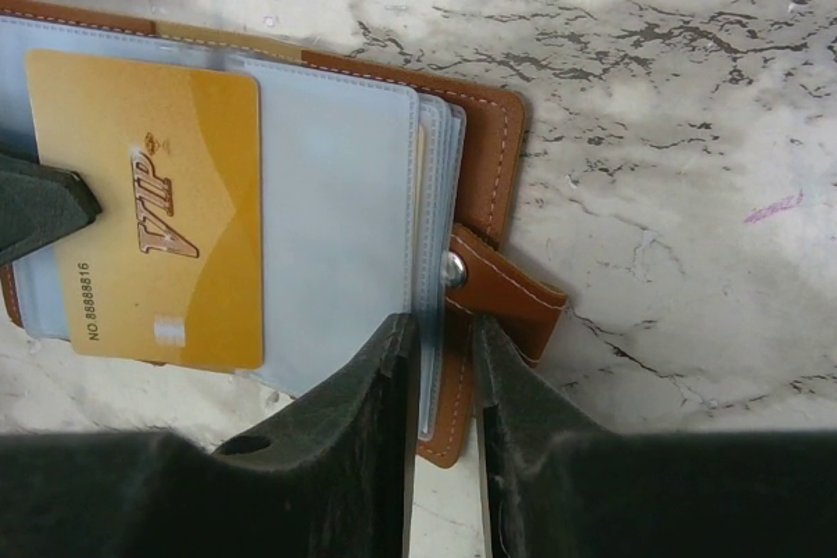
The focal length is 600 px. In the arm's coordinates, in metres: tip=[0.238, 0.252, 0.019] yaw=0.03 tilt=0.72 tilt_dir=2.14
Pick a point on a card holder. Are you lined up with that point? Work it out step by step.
Card holder: at (501, 292)
Spot straight below the gripper: (447, 325)
Error right in the picture ≈ 0.014 m
Error up in the picture ≈ 0.012 m
Picture right, in the arm's axes = (cos(yaw), sin(yaw)) = (cos(0.03), sin(0.03)) = (1.000, 0.030)
Picture up, in the arm's axes = (-sin(yaw), cos(yaw)) = (-0.030, 1.000)
Move = error right * picture right + error up * picture up = 0.014 * (1.000, 0.030) + 0.012 * (-0.030, 1.000) = (0.014, 0.012) m
Goal = tip + move = (0.238, 0.252) + (0.014, 0.012) = (0.252, 0.264) m
Length of the move = sqrt(0.014^2 + 0.012^2) = 0.018 m
Lined up (within 0.02 m)? 0.018 < 0.02, so yes
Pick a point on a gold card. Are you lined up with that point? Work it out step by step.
Gold card: at (146, 125)
Spot straight below the gripper: (447, 325)
Error right in the picture ≈ -0.071 m
Error up in the picture ≈ 0.050 m
Picture right, in the arm's axes = (cos(yaw), sin(yaw)) = (cos(0.03), sin(0.03)) = (1.000, 0.030)
Picture up, in the arm's axes = (-sin(yaw), cos(yaw)) = (-0.030, 1.000)
Move = error right * picture right + error up * picture up = -0.071 * (1.000, 0.030) + 0.050 * (-0.030, 1.000) = (-0.072, 0.048) m
Goal = tip + move = (0.238, 0.252) + (-0.072, 0.048) = (0.166, 0.300) m
Length of the move = sqrt((-0.072)^2 + 0.048^2) = 0.087 m
Lined up (within 0.02 m)? 0.087 >= 0.02, so no
